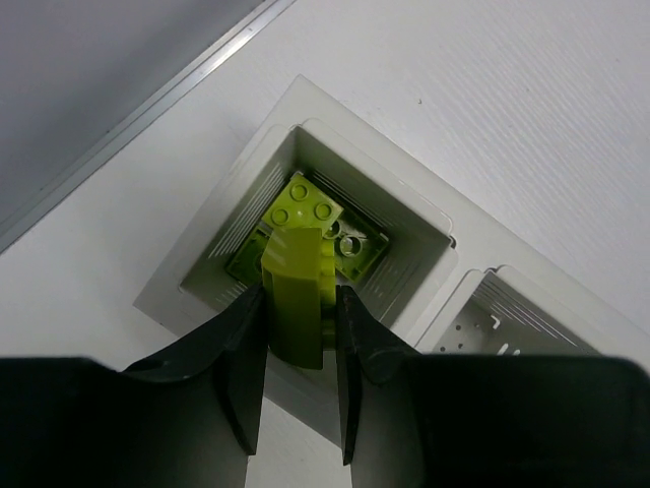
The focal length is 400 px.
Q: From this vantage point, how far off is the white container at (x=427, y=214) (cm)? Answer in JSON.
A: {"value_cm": 15}
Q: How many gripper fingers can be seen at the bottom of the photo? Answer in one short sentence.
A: There are two gripper fingers.
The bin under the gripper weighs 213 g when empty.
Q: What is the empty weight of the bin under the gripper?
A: 213 g
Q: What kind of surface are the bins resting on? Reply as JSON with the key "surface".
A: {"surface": "flat white surface"}
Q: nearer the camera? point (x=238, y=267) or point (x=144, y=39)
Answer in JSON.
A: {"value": "point (x=238, y=267)"}
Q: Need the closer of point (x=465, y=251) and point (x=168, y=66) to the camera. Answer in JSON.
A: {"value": "point (x=465, y=251)"}
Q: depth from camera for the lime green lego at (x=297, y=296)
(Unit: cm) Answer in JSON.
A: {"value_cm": 12}
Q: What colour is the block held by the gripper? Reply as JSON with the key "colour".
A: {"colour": "lime green"}
